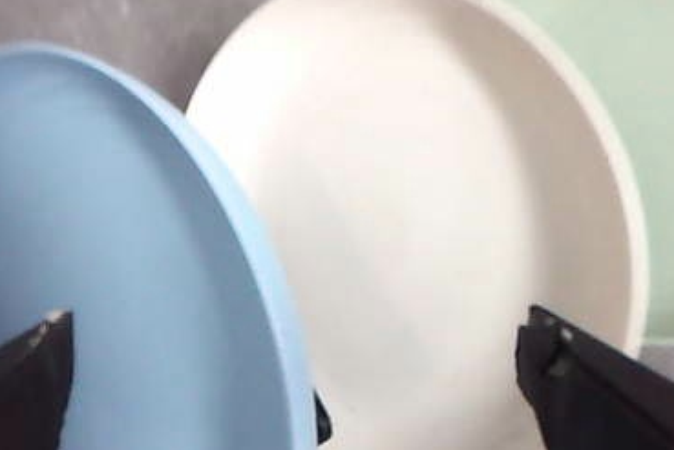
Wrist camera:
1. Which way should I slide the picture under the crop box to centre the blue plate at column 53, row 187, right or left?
right
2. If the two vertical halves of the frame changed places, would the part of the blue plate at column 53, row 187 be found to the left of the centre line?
no
